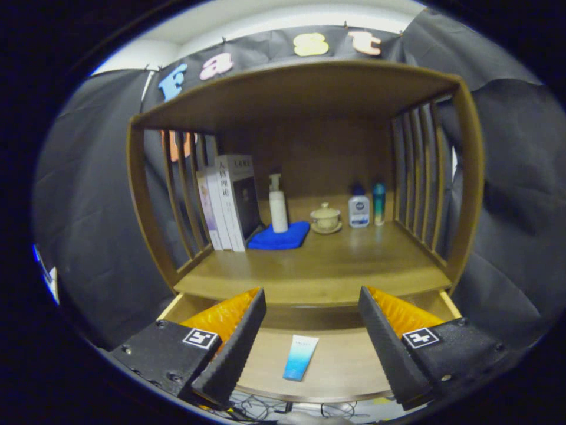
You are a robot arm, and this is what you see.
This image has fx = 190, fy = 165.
Distance from the countertop at (316,265) to the slim teal bottle at (379,203)?
[a] 29 centimetres
[b] 225 centimetres
[c] 114 centimetres
[d] 58 centimetres
Answer: [a]
Along the viewing direction, how far away is the blue-and-white tube at (300,357)?
[a] 23 centimetres
[b] 14 centimetres
Answer: [a]
What's the as-the-crow-flies distance from the blue-and-white tube at (300,357) to the white pump bottle at (277,203)?
[a] 65 centimetres
[b] 98 centimetres
[c] 43 centimetres
Answer: [c]
Is distance camera to the small lidded cup at (325,217) smaller than 40 centimetres?
[a] No
[b] Yes
Answer: [a]
Which is the closer of the two, the brown wooden cabinet at (310,177) or the countertop at (316,265)?
[a] the countertop
[b] the brown wooden cabinet
Answer: [a]
Which is nearer to the camera, would you say: the white pump bottle at (277,203) or the surface at (403,255)?
[a] the white pump bottle at (277,203)
[b] the surface at (403,255)
Answer: [b]
